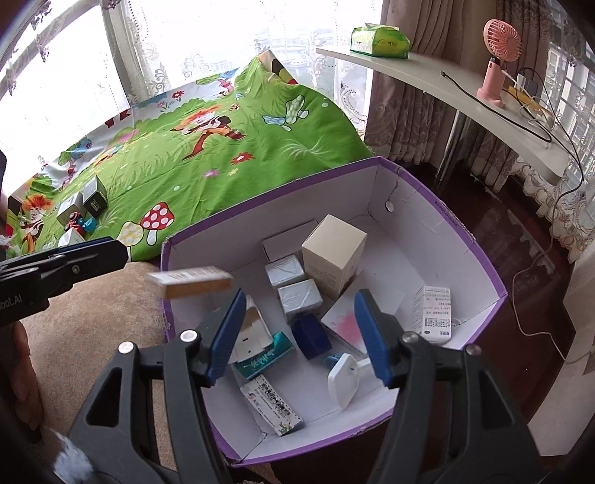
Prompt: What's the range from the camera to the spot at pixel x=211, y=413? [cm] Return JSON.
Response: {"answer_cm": 13.6}

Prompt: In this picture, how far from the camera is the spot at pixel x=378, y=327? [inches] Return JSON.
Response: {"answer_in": 3.3}

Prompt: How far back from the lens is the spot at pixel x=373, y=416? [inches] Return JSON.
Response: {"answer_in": 5.1}

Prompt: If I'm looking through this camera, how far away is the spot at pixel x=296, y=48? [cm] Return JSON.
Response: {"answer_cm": 58.9}

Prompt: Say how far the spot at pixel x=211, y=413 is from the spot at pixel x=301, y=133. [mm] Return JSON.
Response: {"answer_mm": 383}

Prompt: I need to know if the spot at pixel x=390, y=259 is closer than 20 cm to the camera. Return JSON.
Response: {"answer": false}

